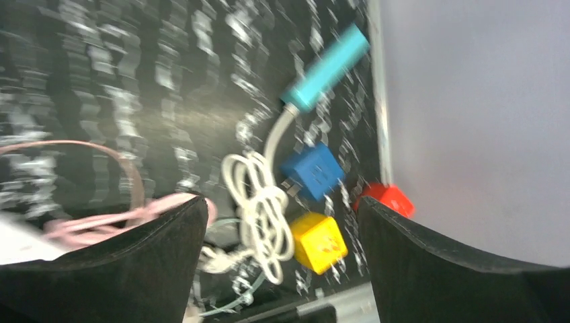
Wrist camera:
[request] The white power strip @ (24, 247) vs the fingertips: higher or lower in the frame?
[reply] In the frame, the white power strip @ (24, 247) appears lower than the fingertips.
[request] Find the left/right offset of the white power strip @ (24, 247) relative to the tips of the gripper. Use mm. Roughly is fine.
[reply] Probably 241 millimetres to the left.
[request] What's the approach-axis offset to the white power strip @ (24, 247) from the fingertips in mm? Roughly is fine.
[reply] The white power strip @ (24, 247): 36 millimetres.
